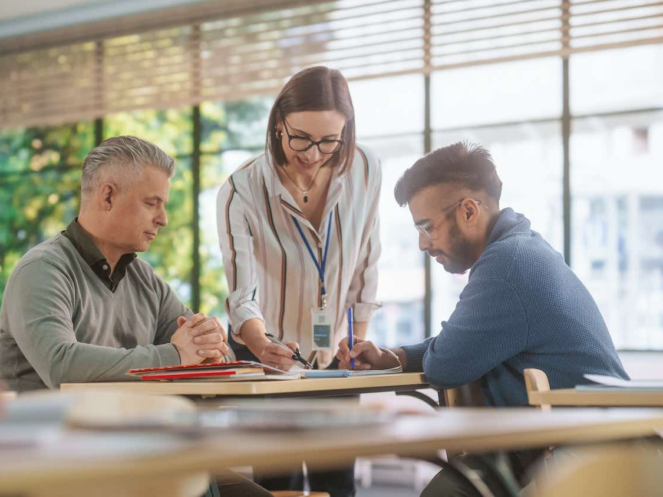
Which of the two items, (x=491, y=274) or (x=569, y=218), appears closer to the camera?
(x=491, y=274)

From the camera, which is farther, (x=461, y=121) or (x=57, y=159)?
(x=57, y=159)

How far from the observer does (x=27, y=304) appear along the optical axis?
87.6 inches

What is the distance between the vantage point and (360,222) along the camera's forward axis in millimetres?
3012

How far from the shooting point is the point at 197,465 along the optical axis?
749mm

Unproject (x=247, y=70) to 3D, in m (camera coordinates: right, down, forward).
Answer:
(-0.56, -1.18, 6.26)

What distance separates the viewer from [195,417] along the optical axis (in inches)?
40.4

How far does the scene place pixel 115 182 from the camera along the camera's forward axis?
2.50 m

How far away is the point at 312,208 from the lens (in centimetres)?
295

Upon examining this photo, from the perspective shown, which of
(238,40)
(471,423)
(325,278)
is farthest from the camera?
(238,40)

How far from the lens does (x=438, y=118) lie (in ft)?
19.2

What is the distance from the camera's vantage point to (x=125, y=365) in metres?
2.17

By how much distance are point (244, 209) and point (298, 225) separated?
17 cm

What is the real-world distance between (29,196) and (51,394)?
634 centimetres

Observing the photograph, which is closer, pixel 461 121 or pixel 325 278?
pixel 325 278

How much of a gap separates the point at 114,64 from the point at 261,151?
141 cm

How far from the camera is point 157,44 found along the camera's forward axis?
6639 millimetres

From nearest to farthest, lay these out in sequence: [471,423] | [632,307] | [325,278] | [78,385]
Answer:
[471,423] → [78,385] → [325,278] → [632,307]

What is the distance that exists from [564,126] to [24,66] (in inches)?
161

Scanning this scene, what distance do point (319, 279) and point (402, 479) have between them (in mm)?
3177

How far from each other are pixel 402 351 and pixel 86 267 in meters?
0.90

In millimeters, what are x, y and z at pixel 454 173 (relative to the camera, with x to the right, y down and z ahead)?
(330, -202, 2558)

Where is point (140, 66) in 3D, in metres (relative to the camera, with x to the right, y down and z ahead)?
(-1.35, -1.29, 6.67)
